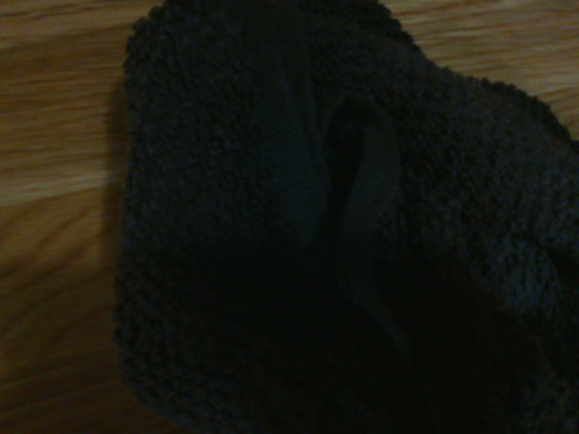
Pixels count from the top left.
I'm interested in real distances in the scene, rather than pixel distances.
Operator: Measure the straight-line distance from the spot at <103, 31> to the spot at <483, 26>.
Robot: 132 mm
Operator: The spot at <47, 161> from the spot at <423, 23>, distance?
Robot: 138 mm
Operator: Range to the spot at <47, 161>?
Robot: 184 mm
Operator: Is the camera more than 100 mm away from the spot at <483, 26>?
Robot: yes
